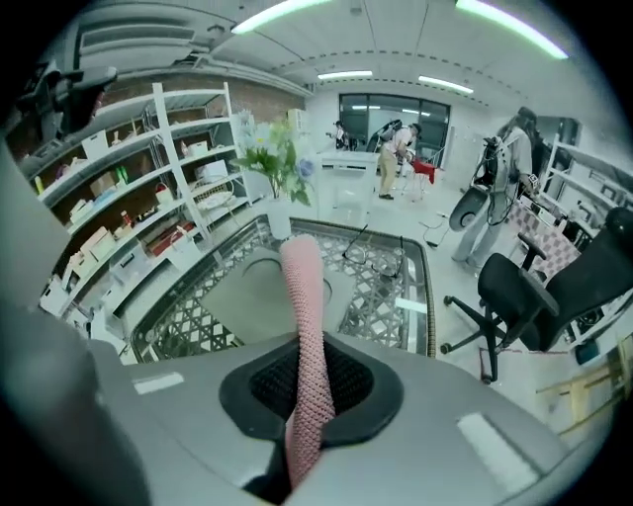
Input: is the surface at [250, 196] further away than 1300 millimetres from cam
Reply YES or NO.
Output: YES
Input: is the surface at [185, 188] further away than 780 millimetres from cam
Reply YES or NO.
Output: YES
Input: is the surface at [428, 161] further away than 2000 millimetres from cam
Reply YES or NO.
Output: YES
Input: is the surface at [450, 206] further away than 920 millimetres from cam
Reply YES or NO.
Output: YES
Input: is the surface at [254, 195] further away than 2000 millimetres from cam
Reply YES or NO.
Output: YES
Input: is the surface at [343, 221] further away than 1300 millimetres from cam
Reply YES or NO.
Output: YES
